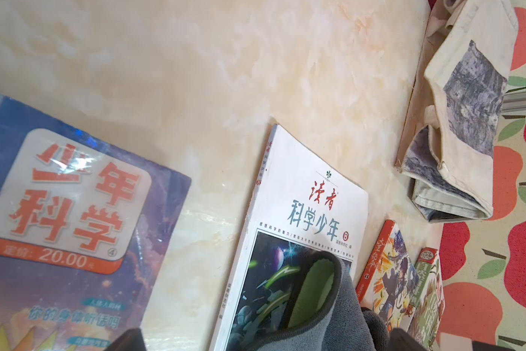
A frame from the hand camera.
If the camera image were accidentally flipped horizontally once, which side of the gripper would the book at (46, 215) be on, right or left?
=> right
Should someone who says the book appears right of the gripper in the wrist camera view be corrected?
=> yes
